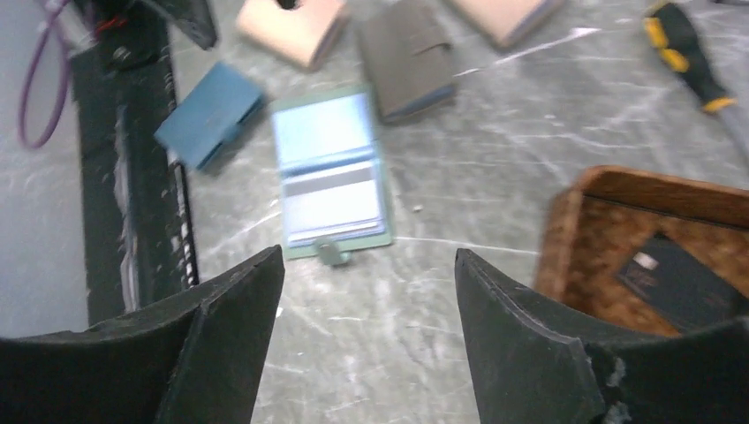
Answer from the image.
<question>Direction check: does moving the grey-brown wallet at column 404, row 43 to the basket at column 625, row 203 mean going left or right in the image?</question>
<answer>Right.</answer>
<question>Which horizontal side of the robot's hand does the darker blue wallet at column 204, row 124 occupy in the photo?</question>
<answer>Left.</answer>
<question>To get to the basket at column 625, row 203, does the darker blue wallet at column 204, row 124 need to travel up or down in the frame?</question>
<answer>Down.</answer>
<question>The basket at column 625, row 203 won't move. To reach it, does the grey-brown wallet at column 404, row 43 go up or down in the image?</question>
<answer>Down.</answer>
